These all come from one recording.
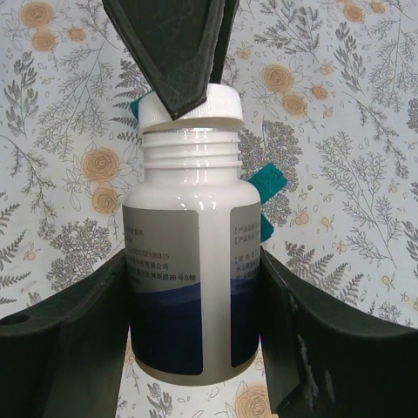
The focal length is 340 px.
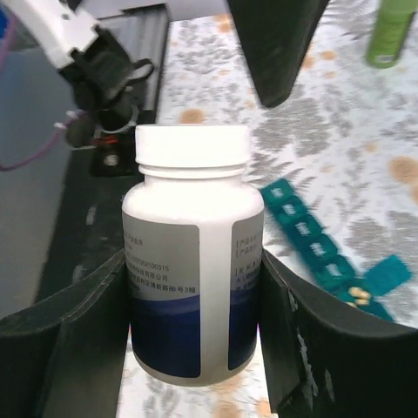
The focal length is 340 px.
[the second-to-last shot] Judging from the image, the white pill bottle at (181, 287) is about 3.5 inches long.
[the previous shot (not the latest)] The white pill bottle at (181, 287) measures 1.8 inches across.
